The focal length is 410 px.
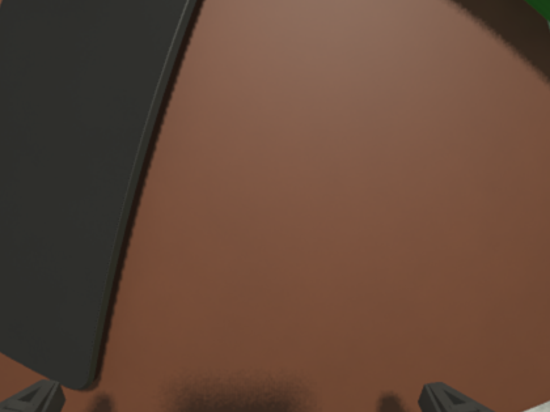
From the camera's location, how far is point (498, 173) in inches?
4.22

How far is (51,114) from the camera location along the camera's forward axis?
10.3 centimetres

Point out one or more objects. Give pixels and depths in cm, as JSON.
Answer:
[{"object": "phone", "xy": [64, 147], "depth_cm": 10.4}]

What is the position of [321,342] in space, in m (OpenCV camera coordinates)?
(0.014, 0.040, 0.115)

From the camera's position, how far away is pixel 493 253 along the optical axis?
0.360ft

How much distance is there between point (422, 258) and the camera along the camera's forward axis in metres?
0.111

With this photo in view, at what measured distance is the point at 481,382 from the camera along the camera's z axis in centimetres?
11.5

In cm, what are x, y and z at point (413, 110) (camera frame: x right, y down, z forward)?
(3.8, -2.7, 10.6)

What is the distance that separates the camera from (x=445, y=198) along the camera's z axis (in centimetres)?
10.9

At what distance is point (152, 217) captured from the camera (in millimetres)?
113

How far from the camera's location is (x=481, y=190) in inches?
4.25
